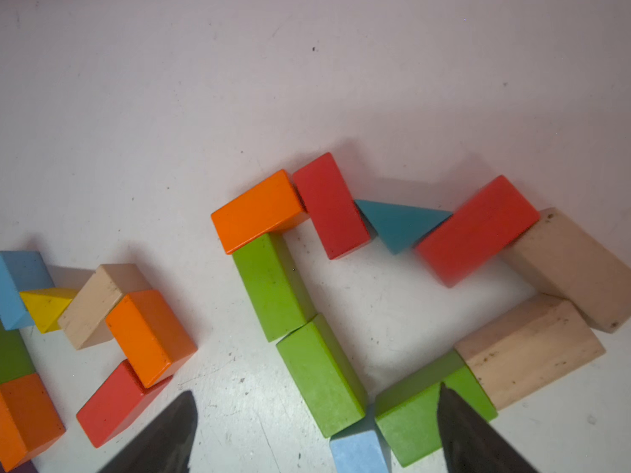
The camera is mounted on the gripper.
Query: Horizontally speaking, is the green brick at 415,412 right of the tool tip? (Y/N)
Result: Y.
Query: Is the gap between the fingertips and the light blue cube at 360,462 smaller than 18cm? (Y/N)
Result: Y.
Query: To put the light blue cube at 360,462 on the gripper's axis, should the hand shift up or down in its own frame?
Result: Shift down.
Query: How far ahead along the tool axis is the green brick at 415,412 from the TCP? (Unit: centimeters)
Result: About 4.6cm along the axis.
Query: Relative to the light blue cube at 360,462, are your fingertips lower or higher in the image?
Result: The fingertips are higher in the image.
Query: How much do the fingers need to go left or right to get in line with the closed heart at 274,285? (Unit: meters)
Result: Probably 0.031m to the left.
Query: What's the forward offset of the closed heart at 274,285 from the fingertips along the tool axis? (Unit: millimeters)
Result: Roughly 93mm.
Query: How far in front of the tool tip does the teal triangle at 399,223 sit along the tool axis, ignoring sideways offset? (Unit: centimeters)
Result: 9.8cm from the fingertips.
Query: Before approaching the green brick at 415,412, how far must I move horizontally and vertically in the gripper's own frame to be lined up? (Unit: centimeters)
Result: It's 5.4cm to the right and 6.9cm down in the gripper's frame.
